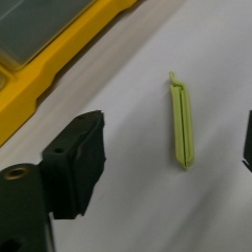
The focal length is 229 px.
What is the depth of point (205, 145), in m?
0.145
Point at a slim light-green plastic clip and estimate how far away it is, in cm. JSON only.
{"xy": [182, 123], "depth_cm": 14.5}
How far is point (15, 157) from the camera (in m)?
0.170
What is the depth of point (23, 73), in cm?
16.7
